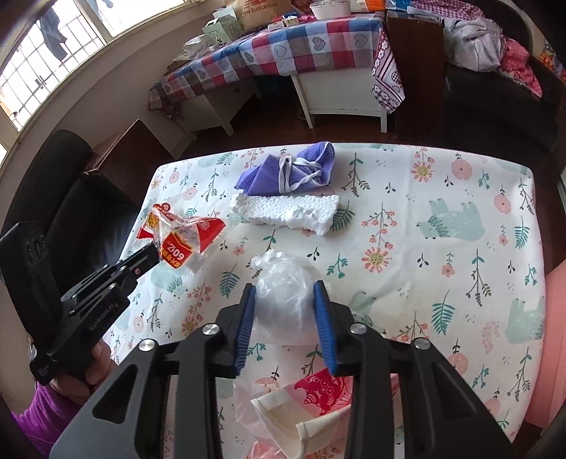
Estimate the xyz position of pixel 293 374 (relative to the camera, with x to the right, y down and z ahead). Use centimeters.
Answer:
(0.7, 10.4, 13.4)

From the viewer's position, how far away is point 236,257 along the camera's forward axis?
7.68 inches

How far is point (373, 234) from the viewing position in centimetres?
16.2

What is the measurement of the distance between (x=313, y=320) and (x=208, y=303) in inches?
4.38

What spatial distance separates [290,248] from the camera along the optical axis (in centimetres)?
18.1

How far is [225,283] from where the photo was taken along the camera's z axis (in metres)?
0.187

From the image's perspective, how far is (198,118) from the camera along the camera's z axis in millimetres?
1130

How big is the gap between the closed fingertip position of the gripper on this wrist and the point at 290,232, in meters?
0.070

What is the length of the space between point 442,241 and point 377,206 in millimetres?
63

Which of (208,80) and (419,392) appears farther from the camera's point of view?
(208,80)

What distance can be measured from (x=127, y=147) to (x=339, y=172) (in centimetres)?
53.8

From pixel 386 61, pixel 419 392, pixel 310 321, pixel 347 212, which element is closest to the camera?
pixel 419 392

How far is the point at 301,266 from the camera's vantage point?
0.128 metres

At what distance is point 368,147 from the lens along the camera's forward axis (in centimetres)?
18.7

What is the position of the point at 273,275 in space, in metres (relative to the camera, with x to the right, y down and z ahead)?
(-0.006, 0.025, 0.122)

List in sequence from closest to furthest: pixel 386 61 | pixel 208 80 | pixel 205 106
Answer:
pixel 386 61
pixel 208 80
pixel 205 106

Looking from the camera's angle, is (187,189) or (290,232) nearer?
(290,232)

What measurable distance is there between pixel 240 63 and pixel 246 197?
867mm

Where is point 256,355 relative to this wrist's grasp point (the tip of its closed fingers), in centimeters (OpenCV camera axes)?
(-2.2, 5.8, 1.9)

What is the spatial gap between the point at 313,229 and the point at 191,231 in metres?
0.097

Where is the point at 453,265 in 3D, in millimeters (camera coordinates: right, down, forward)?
(129, 25, 127)

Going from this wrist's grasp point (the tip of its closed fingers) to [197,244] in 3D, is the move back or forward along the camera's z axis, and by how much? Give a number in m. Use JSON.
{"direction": "forward", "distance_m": 0.027}

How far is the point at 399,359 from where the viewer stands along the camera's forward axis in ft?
0.204

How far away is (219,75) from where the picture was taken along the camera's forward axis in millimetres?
786

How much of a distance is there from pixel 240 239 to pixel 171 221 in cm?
6.9

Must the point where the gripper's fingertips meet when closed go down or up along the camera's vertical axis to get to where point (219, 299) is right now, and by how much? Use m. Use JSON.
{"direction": "down", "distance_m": 0.023}

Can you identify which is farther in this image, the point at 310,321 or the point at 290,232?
the point at 290,232
